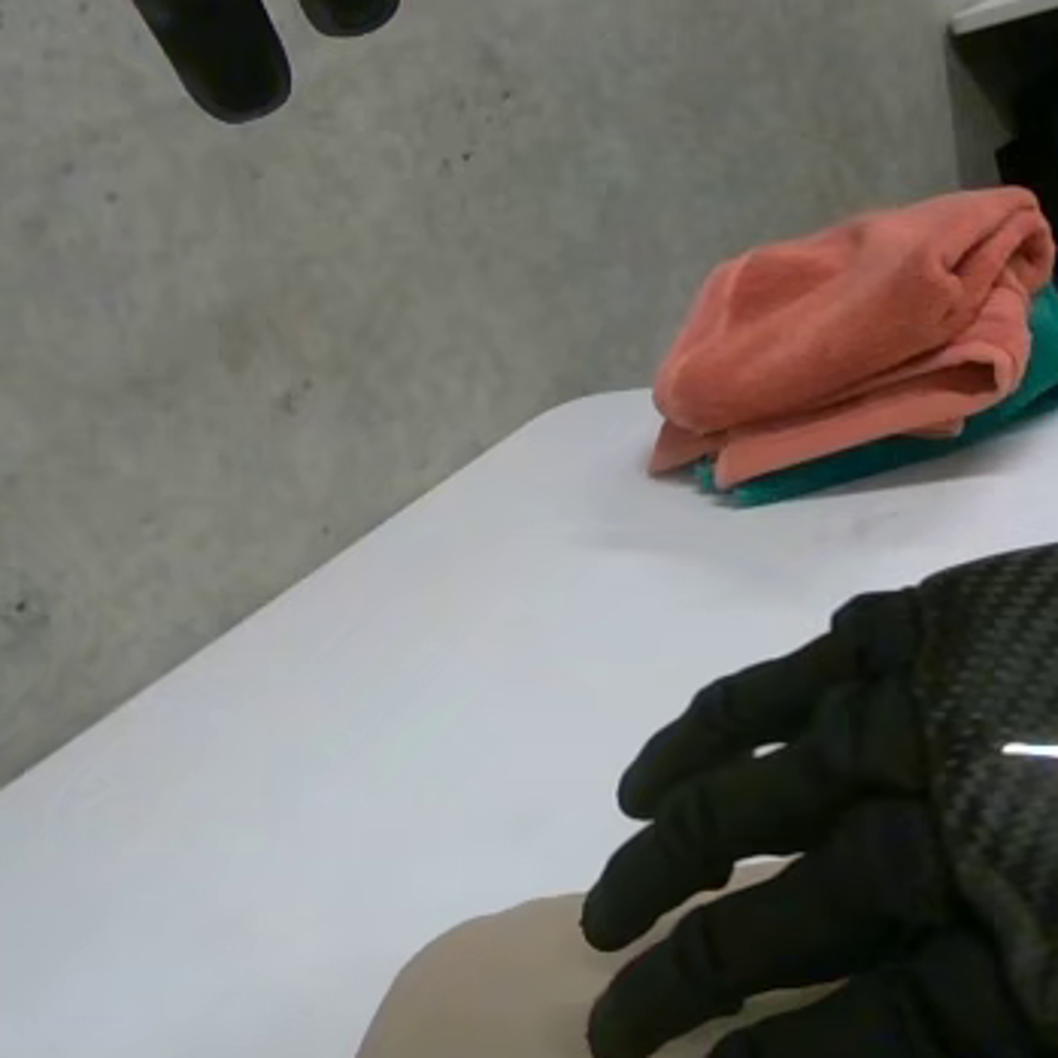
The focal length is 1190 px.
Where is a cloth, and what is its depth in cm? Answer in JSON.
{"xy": [868, 328], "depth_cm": 59.1}
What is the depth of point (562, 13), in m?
1.021
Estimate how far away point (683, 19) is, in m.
1.167
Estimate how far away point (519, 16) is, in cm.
97.8
